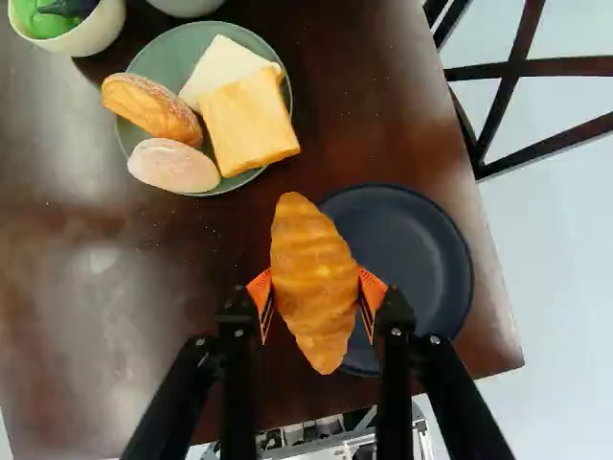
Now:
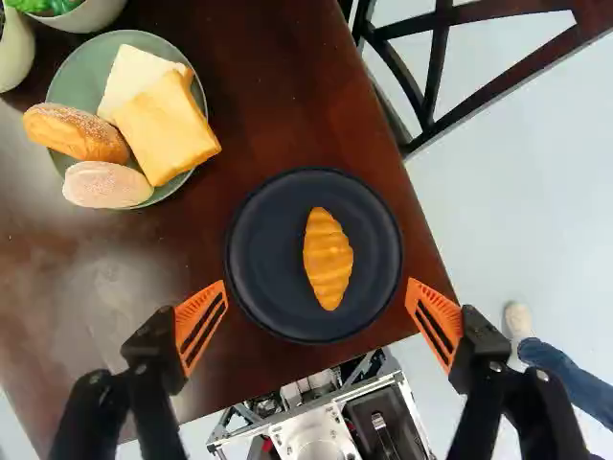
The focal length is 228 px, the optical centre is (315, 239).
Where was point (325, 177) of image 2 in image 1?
[400, 196]
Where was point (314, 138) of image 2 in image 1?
[392, 156]
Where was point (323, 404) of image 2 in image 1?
[334, 446]
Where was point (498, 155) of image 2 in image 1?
[524, 208]
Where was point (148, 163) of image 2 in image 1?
[224, 152]
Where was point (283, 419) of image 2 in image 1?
[290, 455]
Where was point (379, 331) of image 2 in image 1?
hidden
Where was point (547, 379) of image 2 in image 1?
on the gripper
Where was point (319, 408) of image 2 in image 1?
[329, 449]
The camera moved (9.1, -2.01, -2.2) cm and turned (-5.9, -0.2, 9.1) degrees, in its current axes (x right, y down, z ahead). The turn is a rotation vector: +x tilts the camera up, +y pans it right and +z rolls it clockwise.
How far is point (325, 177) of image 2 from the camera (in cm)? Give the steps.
Match in image 1: (400, 196)
Lens distortion: small
Without the rotation = (400, 196) rotated by (5.9, 0.2, -9.1) degrees = (393, 158)
Shift in x = 393 - 325 = 68 px
Pixels from centre = 393 - 315 = 78 px
Depth = (focal length * move right - pixels from centre * move ahead) / shift = (228 * 9.1 - 78 * (-2.2)) / 68 = (2074.8 - (-171.6)) / 68 = 2246.4 / 68 = 33.0 cm
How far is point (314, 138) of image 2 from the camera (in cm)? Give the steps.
Match in image 1: (392, 156)
Lens distortion: small
Without the rotation = (392, 156) rotated by (5.9, 0.2, -9.1) degrees = (380, 116)
Shift in x = 380 - 314 = 66 px
Pixels from centre = 380 - 315 = 65 px
Depth = (focal length * move right - pixels from centre * move ahead) / shift = (228 * 9.1 - 65 * (-2.2)) / 66 = (2074.8 - (-143)) / 66 = 2217.8 / 66 = 33.6 cm
